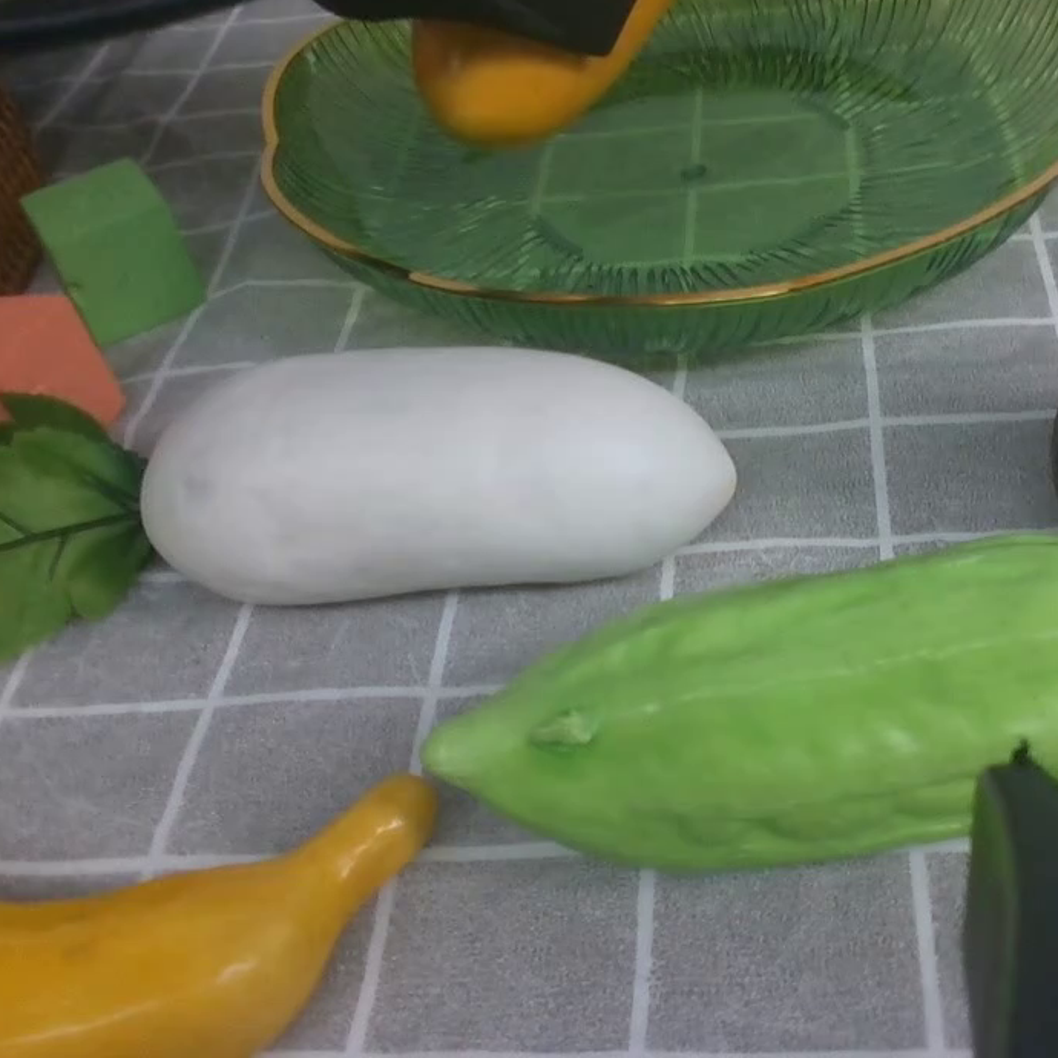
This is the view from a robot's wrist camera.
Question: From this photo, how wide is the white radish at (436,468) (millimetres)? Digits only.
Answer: 52

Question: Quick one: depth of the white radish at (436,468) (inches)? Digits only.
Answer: 11.0

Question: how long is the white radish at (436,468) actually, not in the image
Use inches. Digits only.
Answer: 4.9

